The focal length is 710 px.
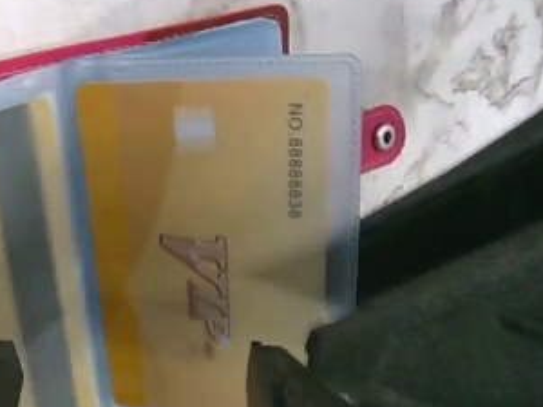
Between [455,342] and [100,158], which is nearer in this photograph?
[455,342]

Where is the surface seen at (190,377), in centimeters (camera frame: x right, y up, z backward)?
(-2.0, -4.3, -17.2)

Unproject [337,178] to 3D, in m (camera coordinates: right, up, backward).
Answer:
(0.013, 0.005, -0.148)

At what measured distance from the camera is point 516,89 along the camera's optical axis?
0.38m

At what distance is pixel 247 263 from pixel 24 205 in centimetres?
5.0

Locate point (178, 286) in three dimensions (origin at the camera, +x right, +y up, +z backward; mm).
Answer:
(-22, -19, -163)

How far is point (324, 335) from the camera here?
0.438 feet

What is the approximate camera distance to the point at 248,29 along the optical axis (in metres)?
0.20

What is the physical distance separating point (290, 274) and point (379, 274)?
2.3 cm

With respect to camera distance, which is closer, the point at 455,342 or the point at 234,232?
the point at 455,342

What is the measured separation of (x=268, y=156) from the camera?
0.15 m

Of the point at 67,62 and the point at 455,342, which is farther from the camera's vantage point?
the point at 67,62

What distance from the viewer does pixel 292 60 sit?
0.14m

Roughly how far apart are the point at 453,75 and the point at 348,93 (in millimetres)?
189

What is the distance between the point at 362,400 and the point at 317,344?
14mm

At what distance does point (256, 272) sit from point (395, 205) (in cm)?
3.5

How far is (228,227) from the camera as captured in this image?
0.508ft

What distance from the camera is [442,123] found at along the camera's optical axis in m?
0.32

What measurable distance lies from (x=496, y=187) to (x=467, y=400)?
0.05 m

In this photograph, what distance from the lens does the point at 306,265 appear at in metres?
0.15

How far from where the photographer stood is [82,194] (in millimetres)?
160
